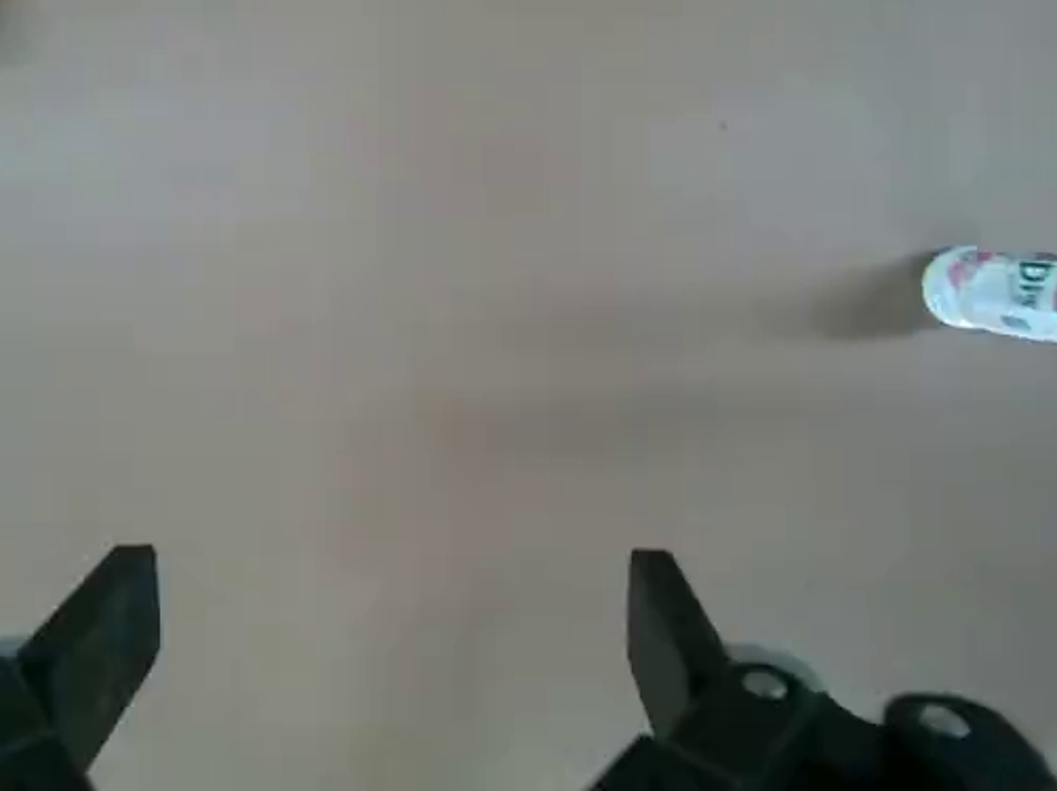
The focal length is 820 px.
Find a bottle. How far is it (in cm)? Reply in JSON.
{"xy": [1026, 293], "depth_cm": 57.0}
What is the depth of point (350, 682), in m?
0.682
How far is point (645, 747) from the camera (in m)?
0.078
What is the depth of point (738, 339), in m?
0.675
